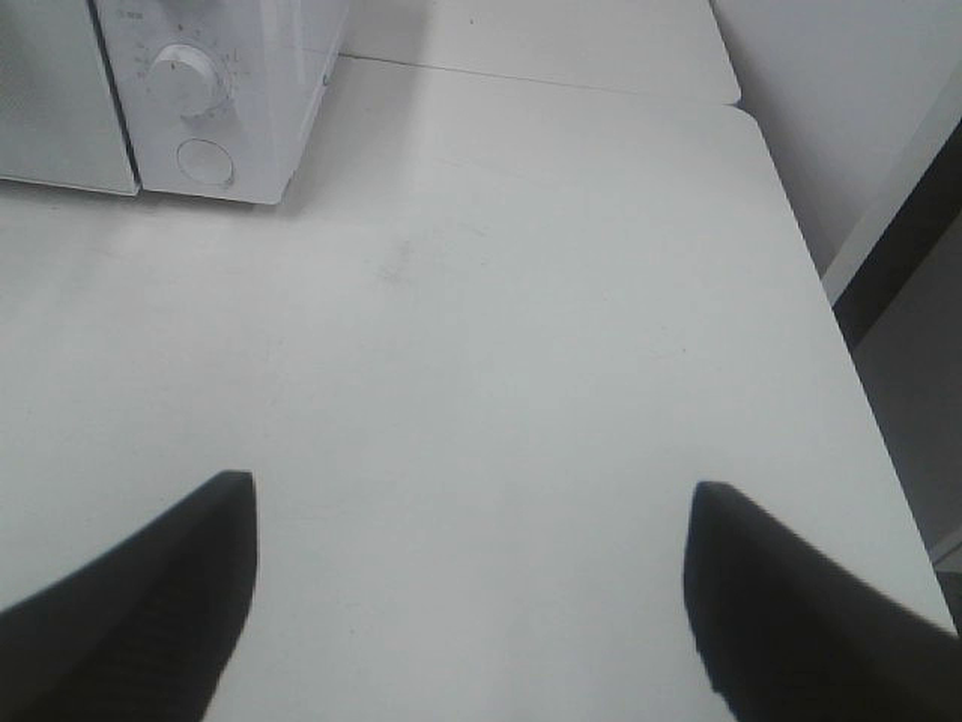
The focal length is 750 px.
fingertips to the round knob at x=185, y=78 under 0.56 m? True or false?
True
